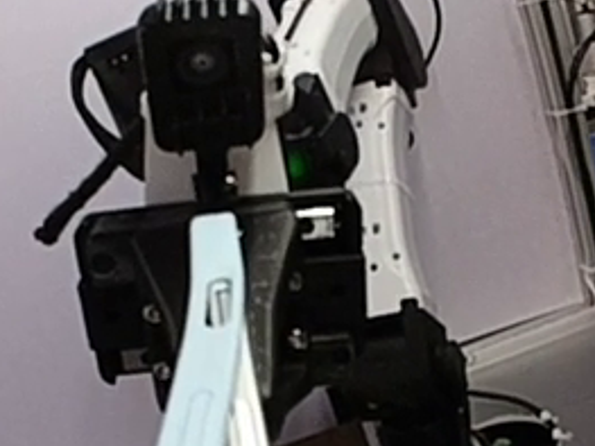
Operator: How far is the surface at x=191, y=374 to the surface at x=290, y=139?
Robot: Looks like 249 mm.
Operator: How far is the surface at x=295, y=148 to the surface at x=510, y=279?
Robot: Looks like 479 mm.
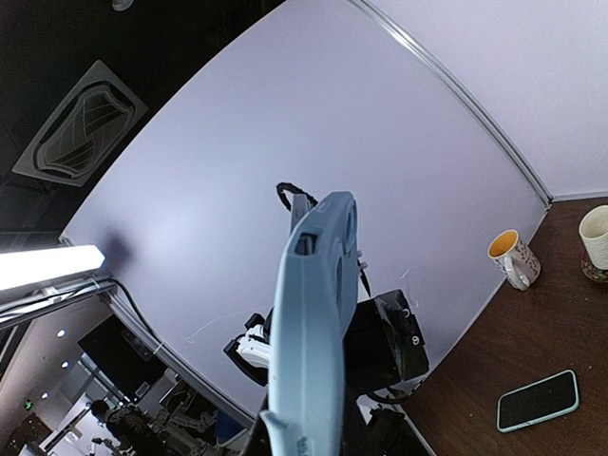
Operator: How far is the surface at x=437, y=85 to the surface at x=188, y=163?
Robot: Looks like 681 mm.
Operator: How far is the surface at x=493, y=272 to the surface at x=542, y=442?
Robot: Looks like 518 mm.
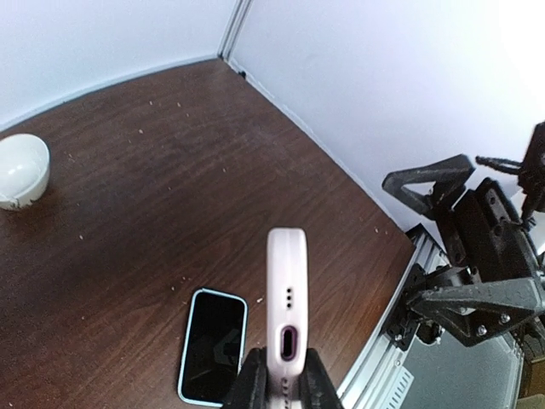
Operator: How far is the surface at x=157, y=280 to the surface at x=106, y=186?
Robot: Looks like 173 mm.
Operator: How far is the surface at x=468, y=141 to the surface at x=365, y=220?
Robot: Looks like 279 mm.
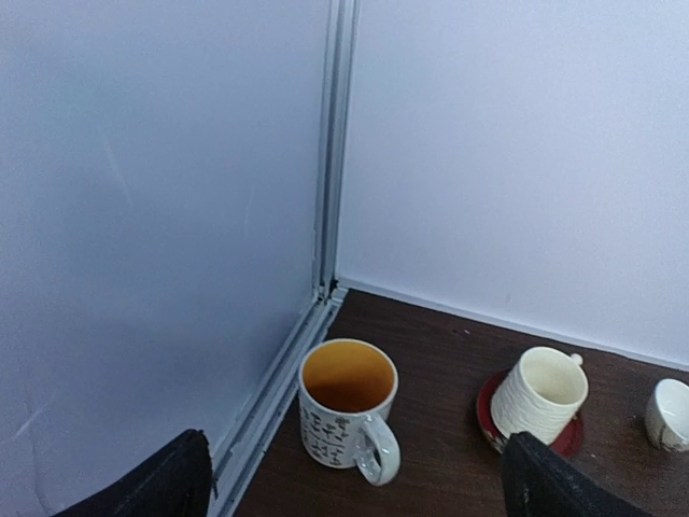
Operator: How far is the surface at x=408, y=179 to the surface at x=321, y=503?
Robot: Looks like 436 mm.
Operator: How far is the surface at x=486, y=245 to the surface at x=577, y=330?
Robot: Looks like 239 mm.
